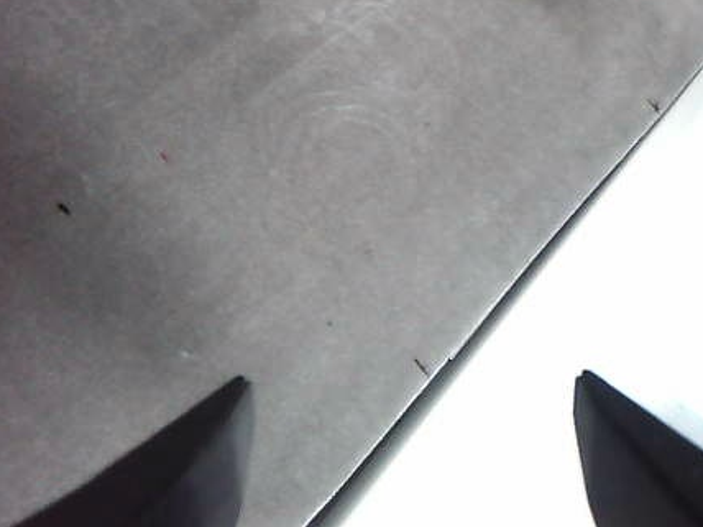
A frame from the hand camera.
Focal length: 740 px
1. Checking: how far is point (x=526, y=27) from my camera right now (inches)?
About 15.7 in
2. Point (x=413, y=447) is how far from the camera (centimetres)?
About 32.1 cm
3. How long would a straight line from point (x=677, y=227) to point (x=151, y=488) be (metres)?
About 0.378 m
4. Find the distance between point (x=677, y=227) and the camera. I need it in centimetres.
About 40.4 cm
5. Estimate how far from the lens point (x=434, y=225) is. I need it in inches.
About 13.7 in
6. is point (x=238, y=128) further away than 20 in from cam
No
